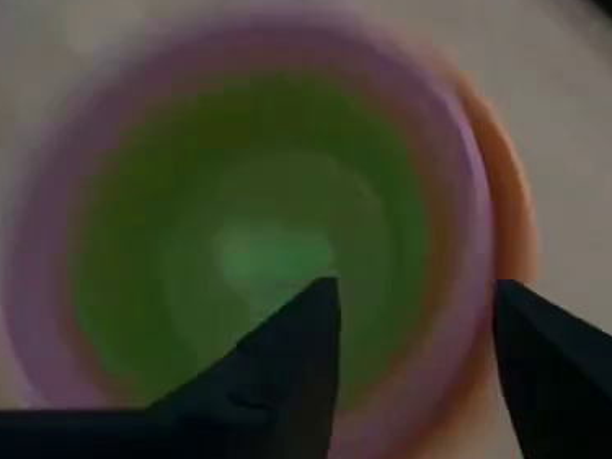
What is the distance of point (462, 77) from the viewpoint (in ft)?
0.817

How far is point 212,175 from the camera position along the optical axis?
20.7 cm

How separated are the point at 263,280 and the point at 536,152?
135 millimetres

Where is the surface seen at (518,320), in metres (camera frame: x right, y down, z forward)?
(0.035, 0.015, 0.085)

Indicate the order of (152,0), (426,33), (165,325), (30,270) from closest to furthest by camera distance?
1. (30,270)
2. (165,325)
3. (426,33)
4. (152,0)

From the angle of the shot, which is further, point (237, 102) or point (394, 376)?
point (237, 102)

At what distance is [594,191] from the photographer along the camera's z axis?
0.727 ft

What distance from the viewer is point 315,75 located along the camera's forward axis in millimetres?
180

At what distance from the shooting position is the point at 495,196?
0.494ft

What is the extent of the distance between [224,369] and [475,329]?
9.5cm

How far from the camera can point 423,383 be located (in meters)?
0.142

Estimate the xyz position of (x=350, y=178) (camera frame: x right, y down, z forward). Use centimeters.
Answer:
(1.7, -1.9, 19.7)

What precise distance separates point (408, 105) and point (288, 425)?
0.400ft

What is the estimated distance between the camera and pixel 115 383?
17.2cm

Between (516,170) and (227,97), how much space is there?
0.104 metres

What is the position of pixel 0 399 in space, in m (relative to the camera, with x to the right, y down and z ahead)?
(-0.138, 0.077, 0.258)

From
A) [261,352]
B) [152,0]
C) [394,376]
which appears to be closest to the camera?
[261,352]

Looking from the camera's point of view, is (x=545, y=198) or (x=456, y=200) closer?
(x=456, y=200)

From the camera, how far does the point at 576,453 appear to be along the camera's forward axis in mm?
68

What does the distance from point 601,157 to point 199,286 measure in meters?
0.182

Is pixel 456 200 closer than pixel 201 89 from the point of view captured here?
Yes

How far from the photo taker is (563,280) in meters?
0.215

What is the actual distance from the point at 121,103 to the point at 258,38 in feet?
0.173
